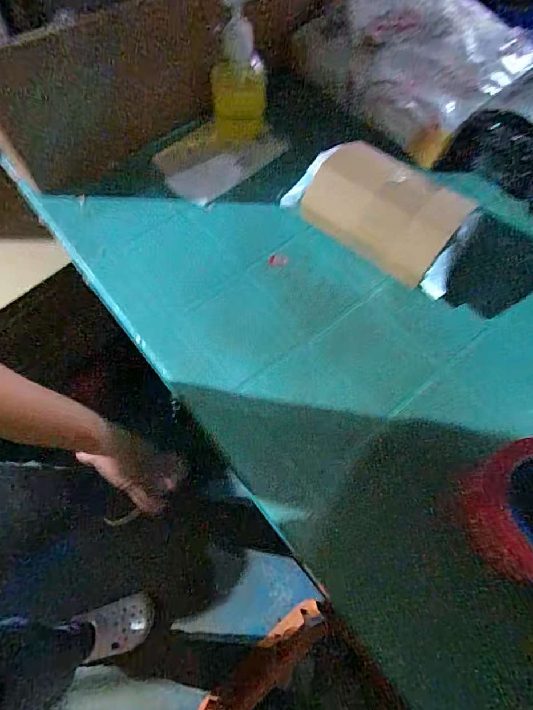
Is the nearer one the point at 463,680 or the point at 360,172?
the point at 360,172

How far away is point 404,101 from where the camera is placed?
1.615 ft

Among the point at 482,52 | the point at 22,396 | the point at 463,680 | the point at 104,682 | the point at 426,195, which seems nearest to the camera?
the point at 22,396

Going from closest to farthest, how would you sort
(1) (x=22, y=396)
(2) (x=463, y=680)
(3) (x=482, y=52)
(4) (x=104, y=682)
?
(1) (x=22, y=396) < (3) (x=482, y=52) < (2) (x=463, y=680) < (4) (x=104, y=682)

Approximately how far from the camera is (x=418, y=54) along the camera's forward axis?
19.81 inches

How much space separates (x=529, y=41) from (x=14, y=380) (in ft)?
2.390

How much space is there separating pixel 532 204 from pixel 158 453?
0.811 meters

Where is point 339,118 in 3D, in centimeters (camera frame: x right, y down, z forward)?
(10.2, -33.3, 56.9)

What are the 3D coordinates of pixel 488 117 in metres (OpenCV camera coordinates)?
(0.249, -0.267, 0.454)

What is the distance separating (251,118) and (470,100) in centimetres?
27.6

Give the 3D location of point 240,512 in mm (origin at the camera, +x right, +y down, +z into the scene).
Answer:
(-61, 369, 947)

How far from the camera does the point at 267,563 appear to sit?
0.909 metres

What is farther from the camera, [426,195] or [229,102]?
[229,102]

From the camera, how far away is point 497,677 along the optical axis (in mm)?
672

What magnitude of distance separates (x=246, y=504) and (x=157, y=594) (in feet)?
0.883

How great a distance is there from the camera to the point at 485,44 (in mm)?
523

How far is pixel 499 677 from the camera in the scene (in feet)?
2.199

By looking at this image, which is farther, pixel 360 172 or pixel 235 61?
pixel 235 61

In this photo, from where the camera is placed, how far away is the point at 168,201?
1.557ft

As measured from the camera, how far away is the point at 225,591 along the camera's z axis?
35.36 inches

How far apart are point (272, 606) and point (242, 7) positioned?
1.010 metres

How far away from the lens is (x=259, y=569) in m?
0.906

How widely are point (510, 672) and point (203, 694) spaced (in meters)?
0.570
